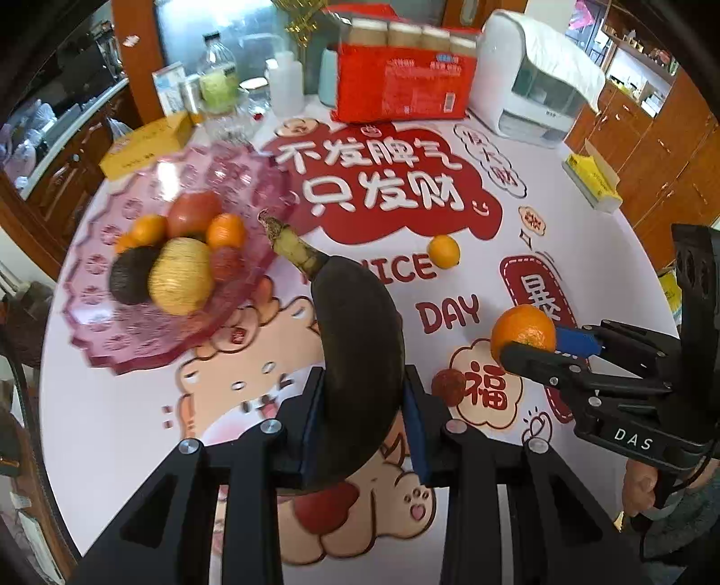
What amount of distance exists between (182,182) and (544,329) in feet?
1.301

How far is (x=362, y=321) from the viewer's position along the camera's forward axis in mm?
105

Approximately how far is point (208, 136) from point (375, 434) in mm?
538

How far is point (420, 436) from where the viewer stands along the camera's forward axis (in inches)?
3.01

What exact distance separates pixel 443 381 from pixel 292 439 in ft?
0.544

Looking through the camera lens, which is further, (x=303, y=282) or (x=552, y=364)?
(x=303, y=282)

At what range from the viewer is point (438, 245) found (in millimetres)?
267

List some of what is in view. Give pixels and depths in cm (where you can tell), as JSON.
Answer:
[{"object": "pink fruit tray", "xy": [135, 356], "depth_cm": 15.7}, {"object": "desk", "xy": [113, 405]}]

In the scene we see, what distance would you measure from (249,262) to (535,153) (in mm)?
614

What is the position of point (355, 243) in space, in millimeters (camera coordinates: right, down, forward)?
(-3, -66, 290)

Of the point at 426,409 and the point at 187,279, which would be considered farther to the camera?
the point at 187,279

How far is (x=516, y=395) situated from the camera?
0.756 ft

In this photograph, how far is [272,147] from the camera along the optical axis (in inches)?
14.33

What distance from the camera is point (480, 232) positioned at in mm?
316

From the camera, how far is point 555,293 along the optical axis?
0.288m

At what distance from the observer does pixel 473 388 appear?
232 mm

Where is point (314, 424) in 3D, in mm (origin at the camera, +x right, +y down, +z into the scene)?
(-15, 40, 87)

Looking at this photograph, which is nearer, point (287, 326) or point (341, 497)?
point (341, 497)
